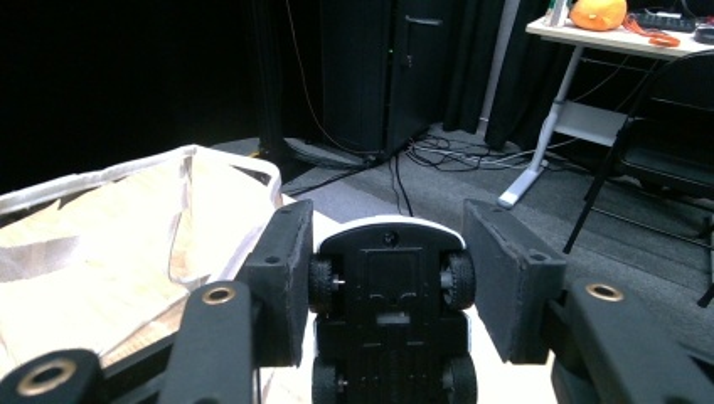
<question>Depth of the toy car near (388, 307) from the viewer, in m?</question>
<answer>approximately 0.090 meters</answer>
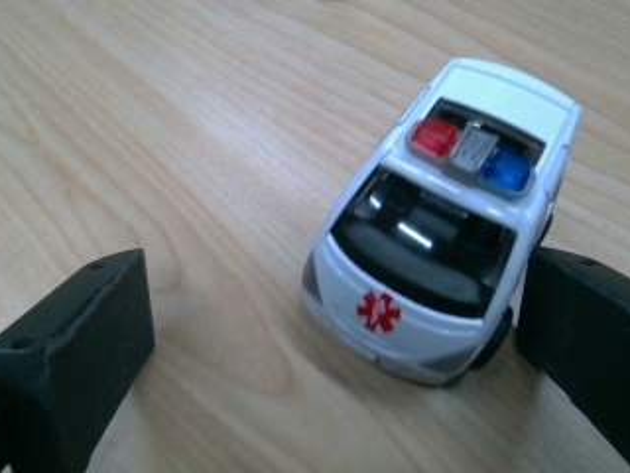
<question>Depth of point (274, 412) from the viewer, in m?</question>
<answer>approximately 0.093 meters</answer>
